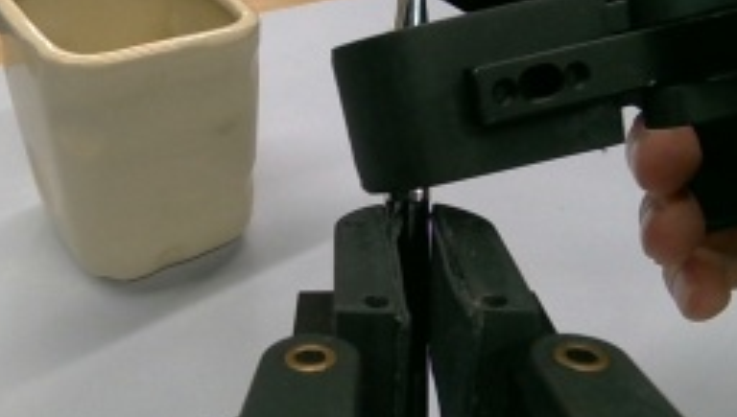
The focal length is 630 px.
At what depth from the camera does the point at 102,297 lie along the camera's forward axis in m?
0.258

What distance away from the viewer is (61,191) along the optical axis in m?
0.232

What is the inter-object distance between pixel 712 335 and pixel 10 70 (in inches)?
12.64

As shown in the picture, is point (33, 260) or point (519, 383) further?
point (33, 260)

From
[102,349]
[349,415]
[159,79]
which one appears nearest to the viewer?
[349,415]

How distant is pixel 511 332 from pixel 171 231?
0.205m

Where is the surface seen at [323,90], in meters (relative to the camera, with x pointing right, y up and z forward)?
(-0.030, 0.078, 0.414)

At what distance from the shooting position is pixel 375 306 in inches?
3.04

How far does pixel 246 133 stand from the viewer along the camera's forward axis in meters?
0.251

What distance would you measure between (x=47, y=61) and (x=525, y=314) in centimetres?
17.9

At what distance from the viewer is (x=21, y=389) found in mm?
220

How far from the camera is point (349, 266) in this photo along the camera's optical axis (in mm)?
84

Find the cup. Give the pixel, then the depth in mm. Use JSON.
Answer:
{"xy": [128, 122], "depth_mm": 211}

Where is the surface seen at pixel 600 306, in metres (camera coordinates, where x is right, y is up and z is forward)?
(0.109, -0.046, 0.297)

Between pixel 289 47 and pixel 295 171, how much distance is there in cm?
15.0

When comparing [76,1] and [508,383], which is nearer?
[508,383]

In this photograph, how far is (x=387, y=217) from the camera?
0.305ft

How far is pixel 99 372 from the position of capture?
23.1 centimetres
